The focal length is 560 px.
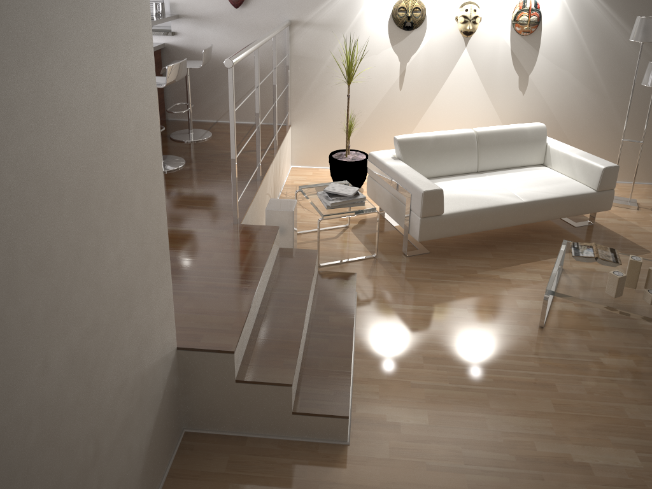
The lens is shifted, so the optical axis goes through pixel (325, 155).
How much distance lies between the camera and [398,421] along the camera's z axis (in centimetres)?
262

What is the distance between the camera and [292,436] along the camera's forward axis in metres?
2.51

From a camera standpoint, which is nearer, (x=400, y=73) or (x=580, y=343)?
(x=580, y=343)

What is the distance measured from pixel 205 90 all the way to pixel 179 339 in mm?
3571

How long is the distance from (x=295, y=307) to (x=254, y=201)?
3.83ft

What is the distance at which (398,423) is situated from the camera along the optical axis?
103 inches

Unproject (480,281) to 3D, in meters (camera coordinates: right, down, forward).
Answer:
(1.05, 0.86, 3.80)

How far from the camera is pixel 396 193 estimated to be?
4145 millimetres

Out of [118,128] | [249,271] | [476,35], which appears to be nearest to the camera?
[118,128]

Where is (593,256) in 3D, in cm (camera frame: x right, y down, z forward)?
(170, 64, 354)

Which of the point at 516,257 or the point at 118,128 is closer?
the point at 118,128

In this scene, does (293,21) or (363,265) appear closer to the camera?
(363,265)

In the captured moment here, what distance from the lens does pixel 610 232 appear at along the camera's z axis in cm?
455

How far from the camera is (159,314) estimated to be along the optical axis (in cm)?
217

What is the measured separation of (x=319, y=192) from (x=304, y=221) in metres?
0.66

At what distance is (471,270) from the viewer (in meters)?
3.93

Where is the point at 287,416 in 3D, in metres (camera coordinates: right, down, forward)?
(-0.17, 1.16, 2.47)

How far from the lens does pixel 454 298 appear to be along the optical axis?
359cm

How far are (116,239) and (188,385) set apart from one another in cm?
103

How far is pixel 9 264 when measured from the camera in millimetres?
1225

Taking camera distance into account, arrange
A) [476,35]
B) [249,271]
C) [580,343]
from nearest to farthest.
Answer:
[249,271] → [580,343] → [476,35]

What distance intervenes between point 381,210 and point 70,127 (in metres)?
3.58

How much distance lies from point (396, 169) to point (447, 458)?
2.13 m
